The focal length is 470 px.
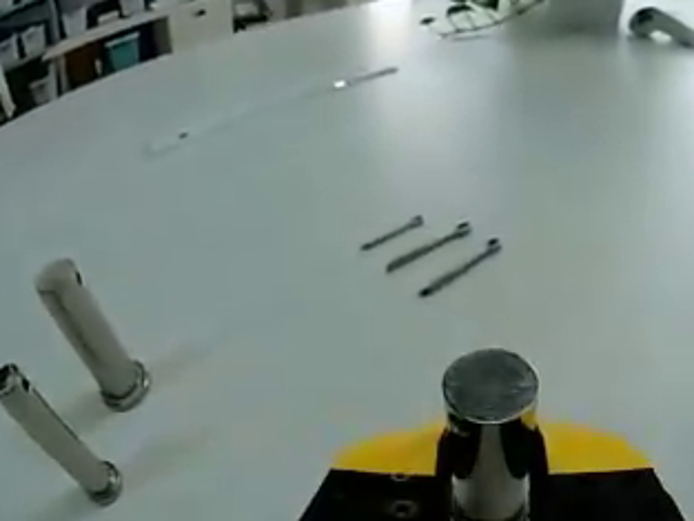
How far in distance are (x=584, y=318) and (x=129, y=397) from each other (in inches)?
7.91

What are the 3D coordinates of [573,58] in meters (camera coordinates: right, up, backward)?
(0.273, 0.255, -0.499)

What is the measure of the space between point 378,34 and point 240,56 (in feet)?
0.753

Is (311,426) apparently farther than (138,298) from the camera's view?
No

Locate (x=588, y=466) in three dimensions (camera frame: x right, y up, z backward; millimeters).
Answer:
(44, -42, -76)

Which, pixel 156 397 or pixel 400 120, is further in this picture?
pixel 400 120

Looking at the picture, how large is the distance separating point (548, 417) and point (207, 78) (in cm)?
62.6

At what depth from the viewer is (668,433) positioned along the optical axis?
5.08 inches

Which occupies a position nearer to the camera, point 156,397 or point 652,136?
point 156,397

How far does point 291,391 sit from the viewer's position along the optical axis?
0.597 feet

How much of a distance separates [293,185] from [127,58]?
474.1cm

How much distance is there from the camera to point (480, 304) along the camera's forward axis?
200 mm

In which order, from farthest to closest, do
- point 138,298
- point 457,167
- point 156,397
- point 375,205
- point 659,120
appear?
point 659,120, point 457,167, point 375,205, point 138,298, point 156,397

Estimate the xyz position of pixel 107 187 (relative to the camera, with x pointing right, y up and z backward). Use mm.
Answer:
(-215, 57, -373)

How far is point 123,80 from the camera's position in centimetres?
75.3

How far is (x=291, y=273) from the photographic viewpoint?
24.1 cm

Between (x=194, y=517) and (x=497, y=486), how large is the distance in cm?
10.6

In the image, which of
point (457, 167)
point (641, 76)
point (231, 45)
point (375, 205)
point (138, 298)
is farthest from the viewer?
point (231, 45)

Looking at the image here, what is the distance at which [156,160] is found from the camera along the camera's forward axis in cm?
39.6

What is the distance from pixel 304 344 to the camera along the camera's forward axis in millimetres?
200

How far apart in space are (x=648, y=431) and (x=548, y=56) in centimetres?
52.1

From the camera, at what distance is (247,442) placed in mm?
166

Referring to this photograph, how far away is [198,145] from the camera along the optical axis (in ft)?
1.341
